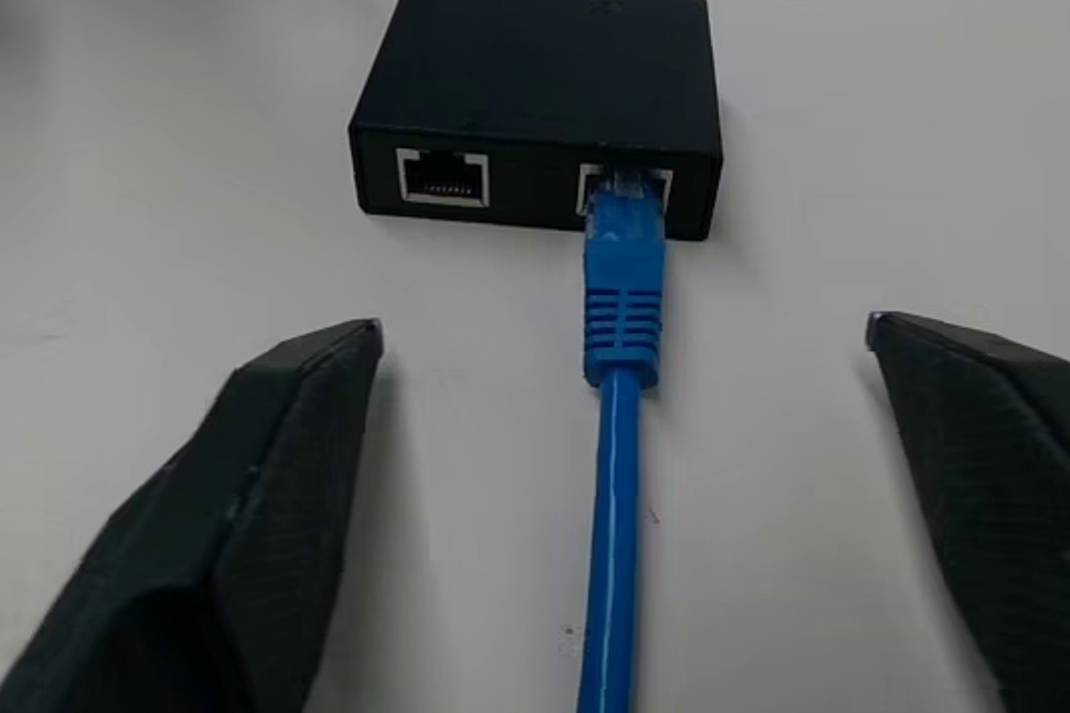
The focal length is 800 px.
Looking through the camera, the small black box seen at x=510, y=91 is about 12.3 cm away.
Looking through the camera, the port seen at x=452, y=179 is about 12.1 cm away.
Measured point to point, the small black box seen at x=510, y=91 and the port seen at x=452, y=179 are 1.6 cm apart.
